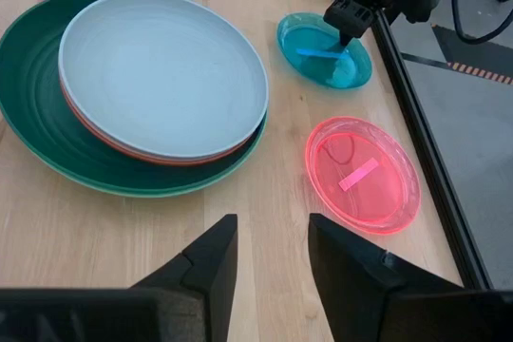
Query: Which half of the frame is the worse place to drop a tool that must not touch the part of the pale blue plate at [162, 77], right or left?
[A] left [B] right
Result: A
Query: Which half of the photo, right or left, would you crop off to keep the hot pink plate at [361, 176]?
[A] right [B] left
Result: B
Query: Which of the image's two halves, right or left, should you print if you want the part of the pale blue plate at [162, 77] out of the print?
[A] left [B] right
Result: B
